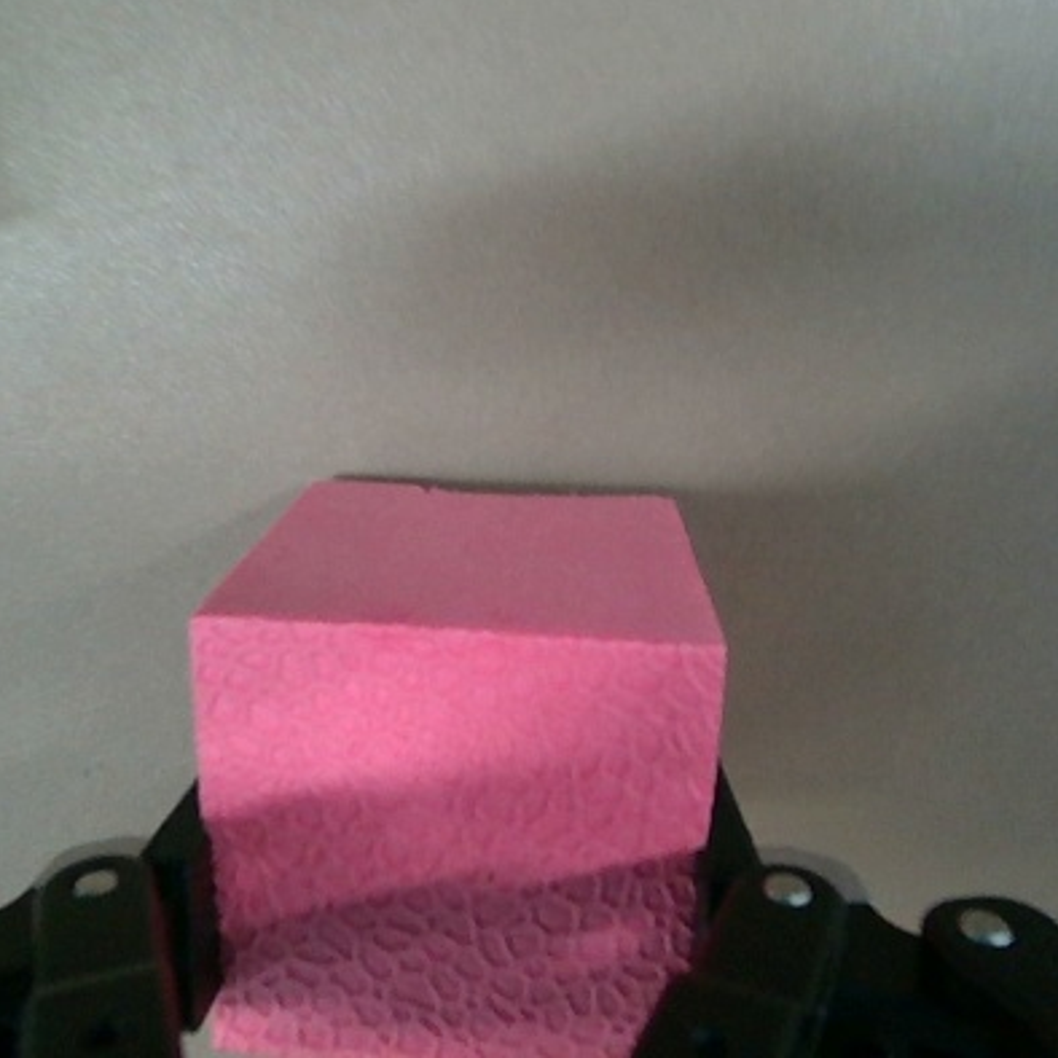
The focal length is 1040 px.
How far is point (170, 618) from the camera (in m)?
0.18
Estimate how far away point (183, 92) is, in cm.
16.7
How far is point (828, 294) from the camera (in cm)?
17.3
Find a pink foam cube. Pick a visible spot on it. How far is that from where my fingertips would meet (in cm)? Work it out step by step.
Where the fingertips would meet: pixel (469, 818), depth ≈ 16.4 cm
Pink foam cube: pixel (457, 694), depth ≈ 11.7 cm
Ahead = object depth - fingertip depth = 11.7 - 16.4 = -4.7 cm
Right of the fingertips ≈ 0.2 cm
Down from the fingertips ≈ -3.2 cm
Distance = √(ahead² + right² + down²) = √((-4.7)² + 0.2² + (-3.2)²) = 5.7 cm
